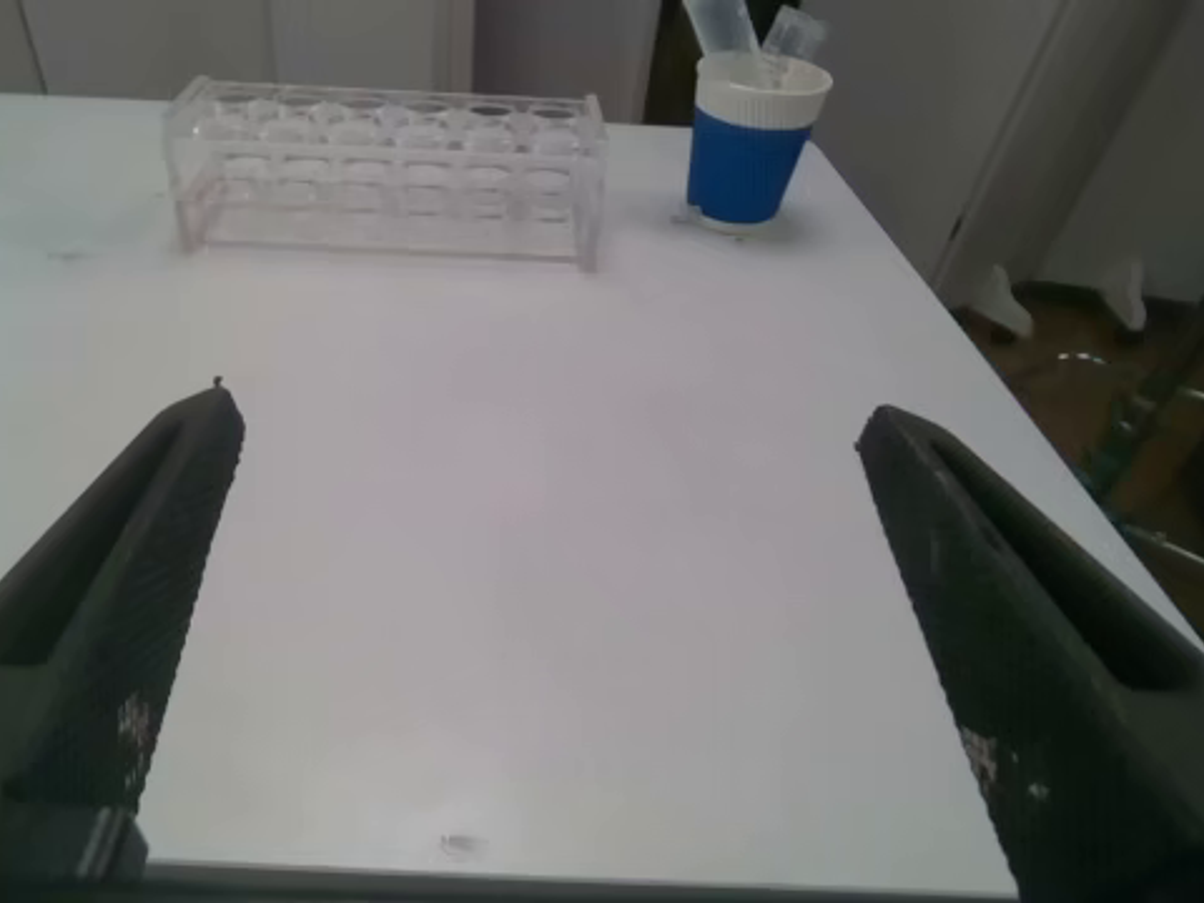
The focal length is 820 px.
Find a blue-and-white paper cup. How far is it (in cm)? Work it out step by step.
Location: (753, 121)
Endpoints: (743, 230), (763, 88)
Apparent span = sqrt((763 - 743)^2 + (230 - 88)^2) = 143 px
Actual span: about 8.5 cm
Depth = focal length * actual span / apparent span = 820 * 8.5 / 143 = 48.7 cm
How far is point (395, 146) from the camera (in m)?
0.460
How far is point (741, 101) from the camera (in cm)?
45.8
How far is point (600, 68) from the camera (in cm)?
118.3
